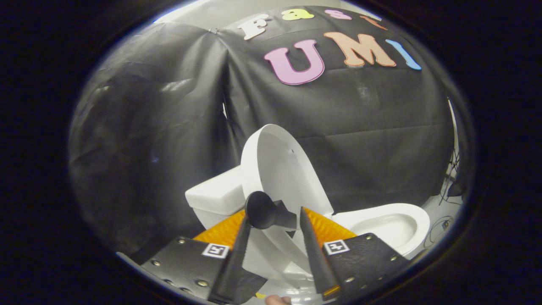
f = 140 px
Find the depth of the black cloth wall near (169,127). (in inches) About 16.0 inches from the camera.
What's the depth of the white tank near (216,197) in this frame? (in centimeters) 16.0 centimeters, roughly.
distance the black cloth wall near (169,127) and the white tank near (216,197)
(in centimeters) About 45.3 centimeters, straight-line.
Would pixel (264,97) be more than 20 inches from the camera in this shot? yep
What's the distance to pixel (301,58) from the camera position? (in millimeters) The camera is 559 millimeters from pixel (301,58).
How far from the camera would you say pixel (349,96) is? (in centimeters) Pixel (349,96) sits about 54.5 centimeters away.
